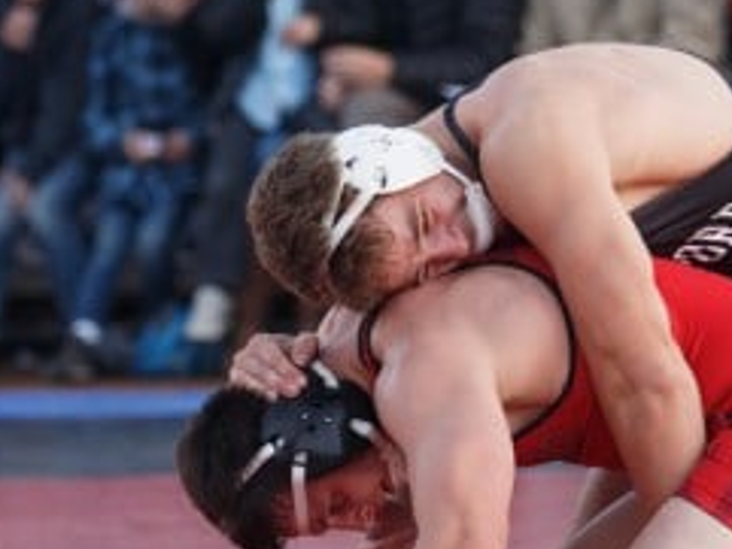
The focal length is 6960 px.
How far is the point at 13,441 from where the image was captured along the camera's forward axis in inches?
605

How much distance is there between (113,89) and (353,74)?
1.02 meters

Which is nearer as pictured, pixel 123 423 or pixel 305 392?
pixel 305 392

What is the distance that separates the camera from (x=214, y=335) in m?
17.8

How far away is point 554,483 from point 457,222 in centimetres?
584

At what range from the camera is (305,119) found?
1763 centimetres

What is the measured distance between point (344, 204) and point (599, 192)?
291mm

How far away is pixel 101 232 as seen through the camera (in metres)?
18.1

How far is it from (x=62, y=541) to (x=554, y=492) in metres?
1.46

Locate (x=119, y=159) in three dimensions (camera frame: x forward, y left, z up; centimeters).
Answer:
(1818, 64, 30)

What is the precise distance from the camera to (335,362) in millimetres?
7556

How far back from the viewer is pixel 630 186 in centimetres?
800

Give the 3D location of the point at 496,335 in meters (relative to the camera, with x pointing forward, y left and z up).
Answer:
(7.40, -0.14, -0.06)

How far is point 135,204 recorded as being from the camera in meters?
18.1

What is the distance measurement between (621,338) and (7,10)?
11.3 metres

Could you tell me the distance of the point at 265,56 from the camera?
17.7 metres

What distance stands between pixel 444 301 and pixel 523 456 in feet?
1.50

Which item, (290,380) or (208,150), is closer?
(290,380)

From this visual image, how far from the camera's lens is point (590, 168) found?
7.43m

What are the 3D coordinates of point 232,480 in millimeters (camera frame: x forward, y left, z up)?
(7340, 141, -218)
